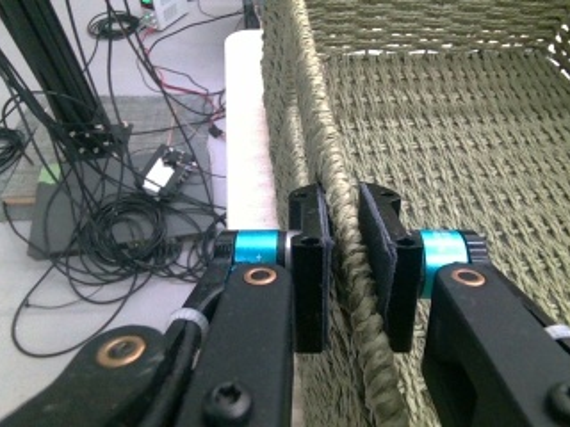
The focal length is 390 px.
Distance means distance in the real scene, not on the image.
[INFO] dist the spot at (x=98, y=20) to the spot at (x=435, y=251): 2.012 metres
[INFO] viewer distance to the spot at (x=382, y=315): 0.083 metres
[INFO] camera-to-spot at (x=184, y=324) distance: 0.065 metres
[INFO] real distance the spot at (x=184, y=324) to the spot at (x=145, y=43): 1.793 metres
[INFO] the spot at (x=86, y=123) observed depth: 1.058 metres
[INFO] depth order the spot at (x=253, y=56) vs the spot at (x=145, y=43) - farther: The spot at (x=145, y=43)
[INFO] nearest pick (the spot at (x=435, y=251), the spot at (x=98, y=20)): The spot at (x=435, y=251)
